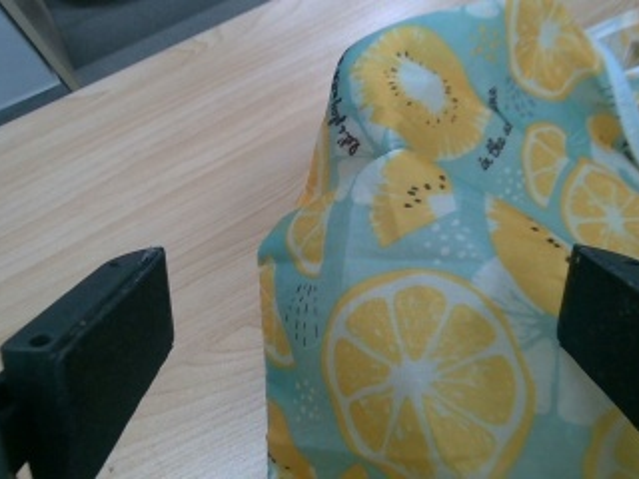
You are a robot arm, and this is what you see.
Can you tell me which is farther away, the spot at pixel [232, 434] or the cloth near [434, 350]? My answer is the spot at pixel [232, 434].
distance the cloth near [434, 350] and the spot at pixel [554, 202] 7.1 cm or so.
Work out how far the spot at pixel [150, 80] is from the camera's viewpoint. That's 31.7 cm.
